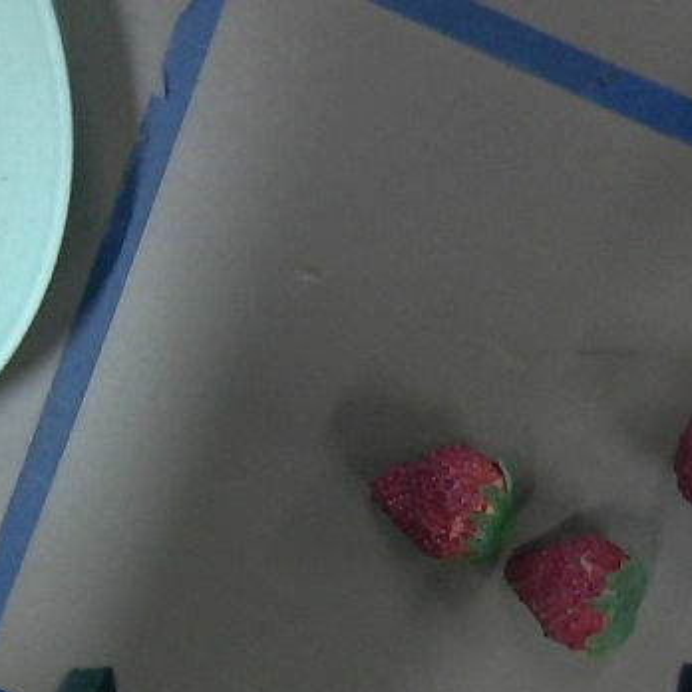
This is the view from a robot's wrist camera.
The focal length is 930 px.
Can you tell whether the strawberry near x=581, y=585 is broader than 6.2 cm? No.
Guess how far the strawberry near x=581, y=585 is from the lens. 24.2 cm.
